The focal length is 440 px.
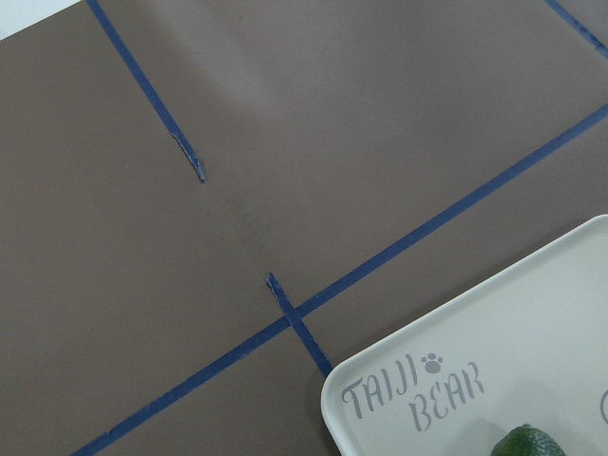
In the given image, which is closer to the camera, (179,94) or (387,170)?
(387,170)

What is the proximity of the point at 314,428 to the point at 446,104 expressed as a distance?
312 mm

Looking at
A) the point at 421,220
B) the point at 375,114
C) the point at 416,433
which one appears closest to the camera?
the point at 416,433

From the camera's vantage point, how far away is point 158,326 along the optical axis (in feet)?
1.200

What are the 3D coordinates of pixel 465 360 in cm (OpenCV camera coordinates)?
(12.8, 10.3, 35.0)

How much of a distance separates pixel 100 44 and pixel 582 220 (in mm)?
491

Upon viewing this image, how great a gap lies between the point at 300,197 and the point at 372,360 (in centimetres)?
15.2

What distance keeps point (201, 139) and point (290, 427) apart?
26.3cm

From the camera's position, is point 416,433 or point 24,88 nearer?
point 416,433

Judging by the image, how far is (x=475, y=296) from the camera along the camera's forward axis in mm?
364

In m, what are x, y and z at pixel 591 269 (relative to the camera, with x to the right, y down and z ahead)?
(0.241, 0.033, 0.370)

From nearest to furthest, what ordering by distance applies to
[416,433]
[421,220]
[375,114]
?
[416,433] < [421,220] < [375,114]

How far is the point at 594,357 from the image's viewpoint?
0.349 metres

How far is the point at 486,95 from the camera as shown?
0.423 m

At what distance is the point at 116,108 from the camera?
1.401 feet

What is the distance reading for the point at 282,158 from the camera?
0.408 meters

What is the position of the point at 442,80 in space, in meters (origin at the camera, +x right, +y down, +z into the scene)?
(0.134, -0.146, 0.430)

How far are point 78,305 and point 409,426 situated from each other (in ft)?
0.940

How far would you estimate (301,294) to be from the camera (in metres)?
0.371

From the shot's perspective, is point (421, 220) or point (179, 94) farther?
point (179, 94)

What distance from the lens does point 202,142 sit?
0.415m

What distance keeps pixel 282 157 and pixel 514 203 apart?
0.211m

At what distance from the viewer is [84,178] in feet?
1.333
